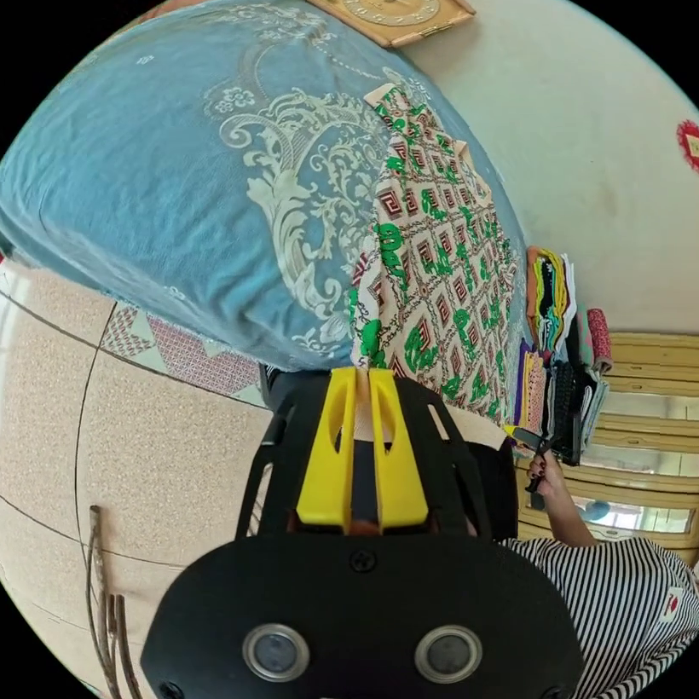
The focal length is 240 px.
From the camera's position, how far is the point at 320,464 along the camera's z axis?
2.82 inches

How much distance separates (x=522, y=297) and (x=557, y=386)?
560mm

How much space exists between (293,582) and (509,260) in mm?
841

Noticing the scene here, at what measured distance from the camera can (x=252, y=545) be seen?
0.144 feet

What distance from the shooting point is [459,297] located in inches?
15.08

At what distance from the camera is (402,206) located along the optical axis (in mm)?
283

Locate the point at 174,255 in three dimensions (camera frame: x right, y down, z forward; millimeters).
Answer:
(-131, -74, 147)

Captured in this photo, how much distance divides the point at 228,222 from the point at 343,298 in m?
0.12

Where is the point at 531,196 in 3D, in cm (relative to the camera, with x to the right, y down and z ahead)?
(74.4, -67.8, 72.1)

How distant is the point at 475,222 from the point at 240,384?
708 mm

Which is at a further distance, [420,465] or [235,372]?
[235,372]

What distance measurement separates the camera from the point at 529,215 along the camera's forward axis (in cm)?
80.4

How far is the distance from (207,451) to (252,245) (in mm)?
595

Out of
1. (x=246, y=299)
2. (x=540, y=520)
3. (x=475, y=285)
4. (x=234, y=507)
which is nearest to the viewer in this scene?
(x=246, y=299)

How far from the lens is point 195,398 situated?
539mm

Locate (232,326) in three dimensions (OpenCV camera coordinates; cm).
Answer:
(-10.9, -2.3, 21.0)

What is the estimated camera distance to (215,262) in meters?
0.17

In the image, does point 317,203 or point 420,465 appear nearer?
point 420,465

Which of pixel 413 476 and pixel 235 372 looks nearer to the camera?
pixel 413 476

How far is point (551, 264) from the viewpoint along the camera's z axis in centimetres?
79.4

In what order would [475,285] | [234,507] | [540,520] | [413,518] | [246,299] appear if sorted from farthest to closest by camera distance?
[540,520]
[234,507]
[475,285]
[246,299]
[413,518]

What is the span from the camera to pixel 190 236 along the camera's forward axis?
0.484ft

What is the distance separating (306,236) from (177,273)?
11.2 centimetres
